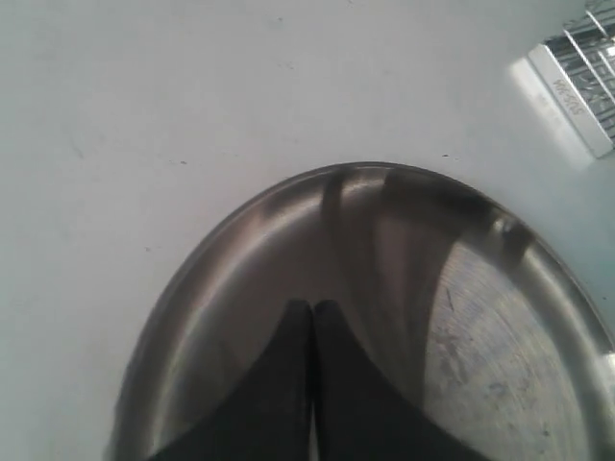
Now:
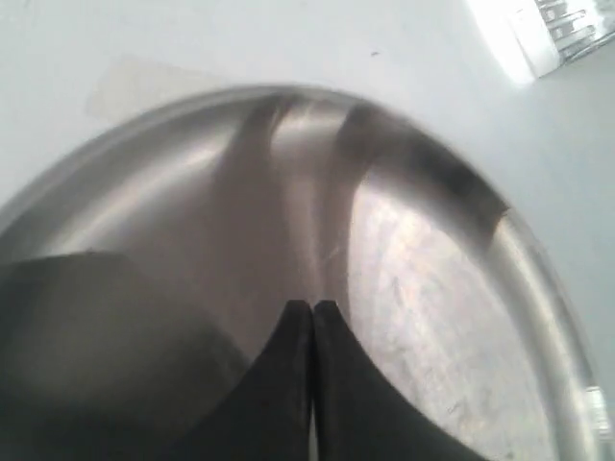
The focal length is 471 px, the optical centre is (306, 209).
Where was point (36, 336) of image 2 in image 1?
[248, 333]
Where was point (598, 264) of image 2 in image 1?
out of view
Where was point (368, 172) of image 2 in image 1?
[443, 239]
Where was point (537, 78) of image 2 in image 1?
[596, 158]
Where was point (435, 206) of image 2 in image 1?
[499, 264]
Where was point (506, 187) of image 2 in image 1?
[566, 250]
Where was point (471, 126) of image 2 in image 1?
[532, 201]
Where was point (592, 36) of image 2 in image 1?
out of view
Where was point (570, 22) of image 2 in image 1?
out of view
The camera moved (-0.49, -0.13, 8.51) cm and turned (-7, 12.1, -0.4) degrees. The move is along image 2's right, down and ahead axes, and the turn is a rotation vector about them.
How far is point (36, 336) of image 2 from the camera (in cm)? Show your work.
Match in image 1: (248, 333)
Lens distortion: small
Corrected for the turn = (248, 333) rotated by (7, -12.1, 0.4) degrees = (145, 277)
Parallax in x = 145 - 36 = 109 px
Pixels from centre = 145 - 306 = -161 px
Depth = (focal length * move right - pixels from centre * move ahead) / parallax = (471 * (-0.49) - (-161) * 8.51) / 109 = (-230.79 - (-1370.11)) / 109 = 1139.32 / 109 = 10.5 cm
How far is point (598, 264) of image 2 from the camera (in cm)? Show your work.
Match in image 1: out of view, so can't triangulate
Depth by eye ≈ 27.1 cm
